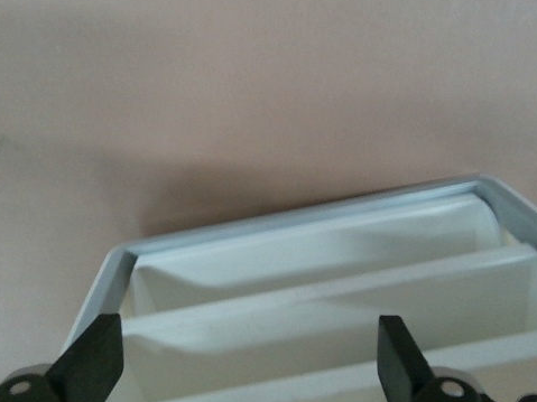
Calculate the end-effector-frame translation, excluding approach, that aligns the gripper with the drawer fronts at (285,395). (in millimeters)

14 right and 35 down

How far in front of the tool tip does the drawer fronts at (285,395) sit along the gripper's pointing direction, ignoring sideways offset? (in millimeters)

20

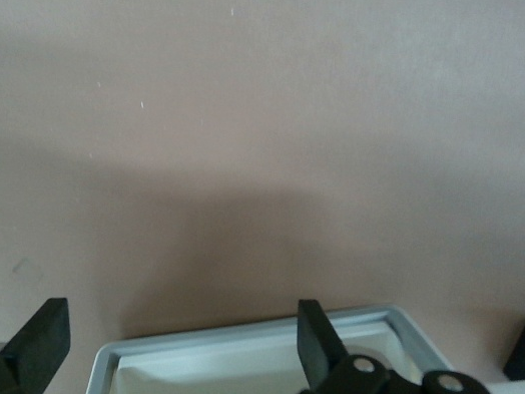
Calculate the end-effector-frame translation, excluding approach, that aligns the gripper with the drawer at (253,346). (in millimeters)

53 right and 113 down

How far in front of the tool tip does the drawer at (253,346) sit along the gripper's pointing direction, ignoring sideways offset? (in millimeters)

184

